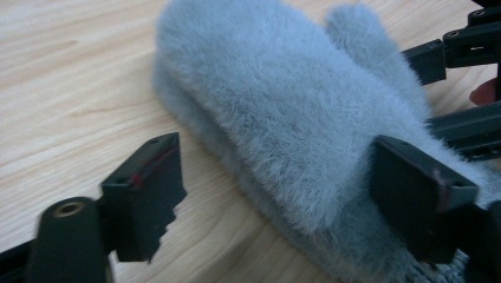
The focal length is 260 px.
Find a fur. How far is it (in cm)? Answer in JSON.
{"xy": [284, 100], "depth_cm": 11.1}
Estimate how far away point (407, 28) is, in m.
0.247
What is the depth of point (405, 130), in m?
0.091
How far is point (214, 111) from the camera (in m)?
0.100
